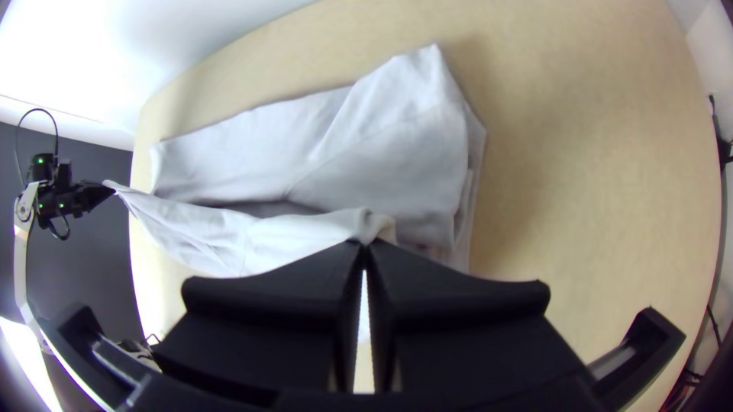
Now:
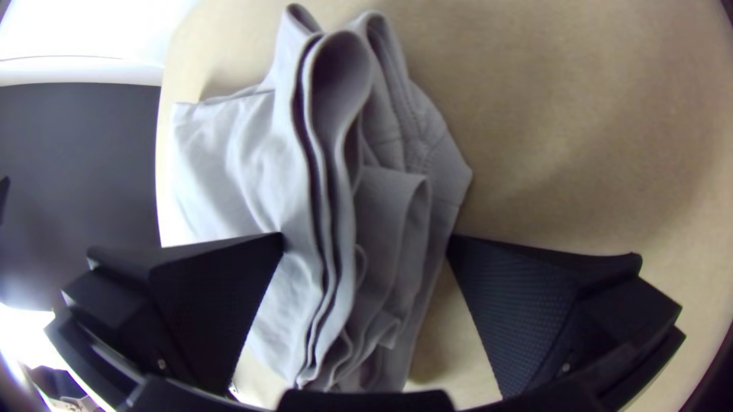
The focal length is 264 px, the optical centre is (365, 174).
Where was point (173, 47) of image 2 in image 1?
[143, 122]
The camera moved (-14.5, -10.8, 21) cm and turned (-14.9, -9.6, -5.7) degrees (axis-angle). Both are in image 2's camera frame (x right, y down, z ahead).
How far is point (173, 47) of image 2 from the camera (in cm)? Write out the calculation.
Match in image 1: (143, 122)
Lens distortion: too large to triangulate
Depth by eye ≈ 35.5 cm
